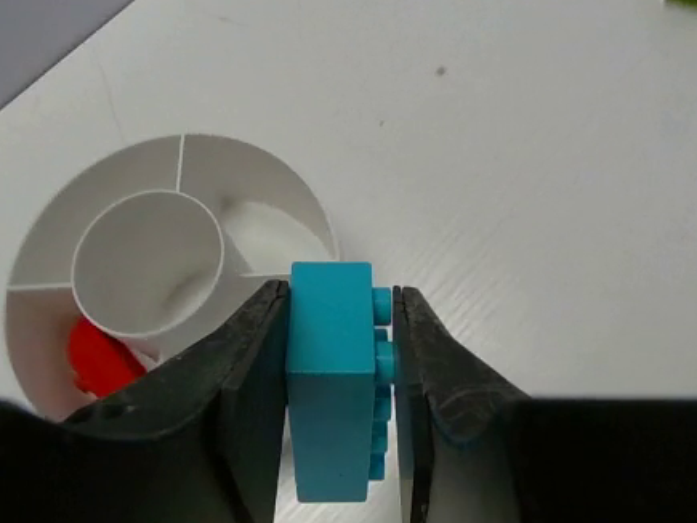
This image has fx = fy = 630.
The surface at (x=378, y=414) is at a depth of 148 millimetres.
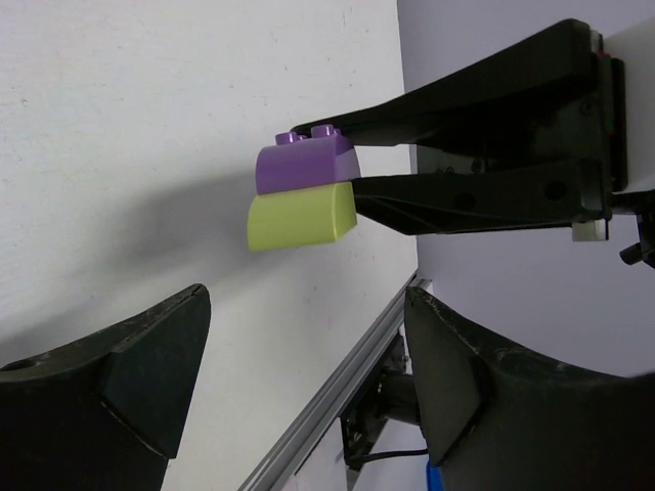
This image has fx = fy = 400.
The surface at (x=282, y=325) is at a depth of 357 millimetres.
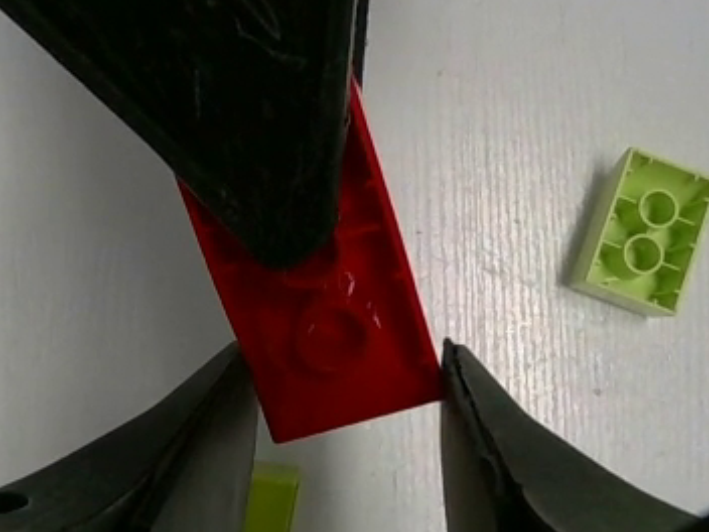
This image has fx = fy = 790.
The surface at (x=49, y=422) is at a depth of 266 millimetres.
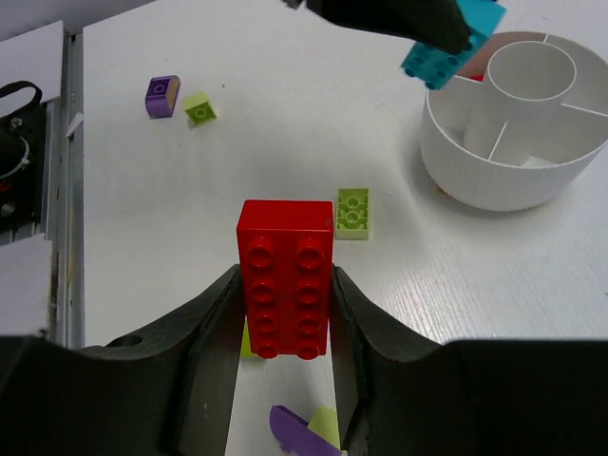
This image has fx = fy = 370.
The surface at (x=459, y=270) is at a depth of 346 millimetres.
